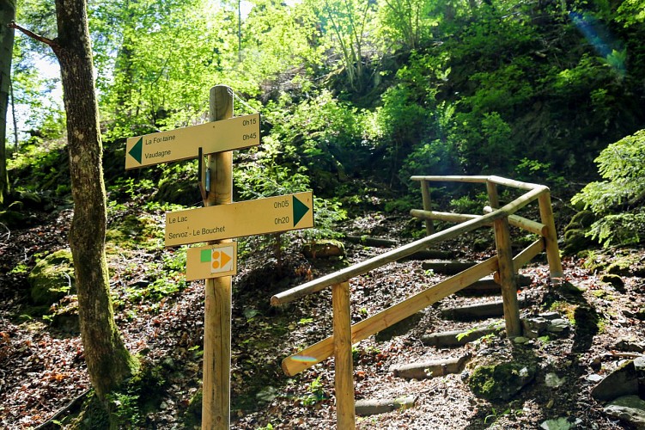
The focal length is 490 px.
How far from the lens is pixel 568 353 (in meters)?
4.03

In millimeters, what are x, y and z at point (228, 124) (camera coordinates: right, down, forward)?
(-637, -616, 3354)

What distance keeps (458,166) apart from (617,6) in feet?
18.7

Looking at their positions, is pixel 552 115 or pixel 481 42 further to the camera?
pixel 481 42

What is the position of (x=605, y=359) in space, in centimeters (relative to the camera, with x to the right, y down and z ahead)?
(220, 113, 384)

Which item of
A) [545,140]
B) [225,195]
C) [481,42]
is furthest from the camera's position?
[481,42]

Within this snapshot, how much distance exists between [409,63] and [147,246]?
10.8m

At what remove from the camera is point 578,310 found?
4516 millimetres

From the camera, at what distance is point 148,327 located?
21.1 ft

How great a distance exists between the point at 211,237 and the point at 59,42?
12.5ft

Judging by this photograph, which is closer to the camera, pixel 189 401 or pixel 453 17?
pixel 189 401

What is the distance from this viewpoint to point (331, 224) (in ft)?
23.2

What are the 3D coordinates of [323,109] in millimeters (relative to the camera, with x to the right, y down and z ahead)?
(23, -2763, 12945)

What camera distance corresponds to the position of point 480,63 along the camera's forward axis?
12.9 metres

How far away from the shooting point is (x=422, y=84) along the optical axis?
42.2 ft

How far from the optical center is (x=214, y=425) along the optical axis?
3.05 metres

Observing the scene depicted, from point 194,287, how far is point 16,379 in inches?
96.5

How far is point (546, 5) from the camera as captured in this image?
14.1 m

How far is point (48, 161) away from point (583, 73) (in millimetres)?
12410

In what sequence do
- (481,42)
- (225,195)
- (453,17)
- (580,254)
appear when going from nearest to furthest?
1. (225,195)
2. (580,254)
3. (481,42)
4. (453,17)

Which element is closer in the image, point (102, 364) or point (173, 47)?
point (102, 364)

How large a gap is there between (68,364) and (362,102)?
497 inches

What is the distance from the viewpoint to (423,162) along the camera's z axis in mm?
11273
